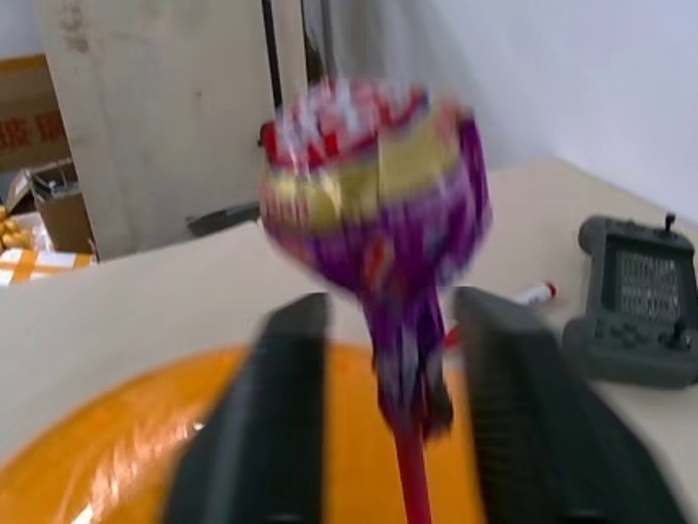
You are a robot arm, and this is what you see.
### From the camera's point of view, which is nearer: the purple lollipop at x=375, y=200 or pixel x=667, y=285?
The purple lollipop at x=375, y=200.

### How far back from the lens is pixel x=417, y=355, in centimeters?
9.5 centimeters.

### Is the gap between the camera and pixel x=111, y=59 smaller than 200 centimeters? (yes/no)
Yes.

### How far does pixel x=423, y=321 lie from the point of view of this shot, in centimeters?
9.4 centimeters.

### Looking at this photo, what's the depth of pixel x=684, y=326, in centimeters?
40.8 centimeters.

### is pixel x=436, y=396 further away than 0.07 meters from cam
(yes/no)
Yes.

